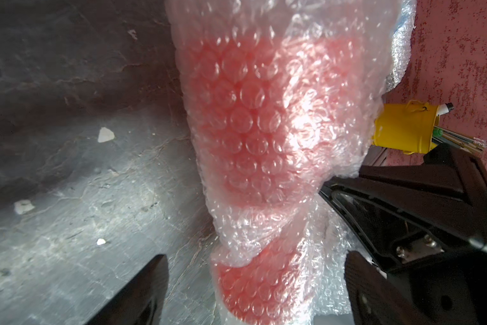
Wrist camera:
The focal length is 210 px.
tool tip to the bubble wrap sleeve @ x=283, y=22 along axis	2.4 cm
the bubble wrap sleeve @ x=283, y=22 side-to-side offset from the jaws	right: 0.9 cm
vertical error from the tool axis to the bubble wrap sleeve @ x=283, y=22, wrist view	up: 8.9 cm
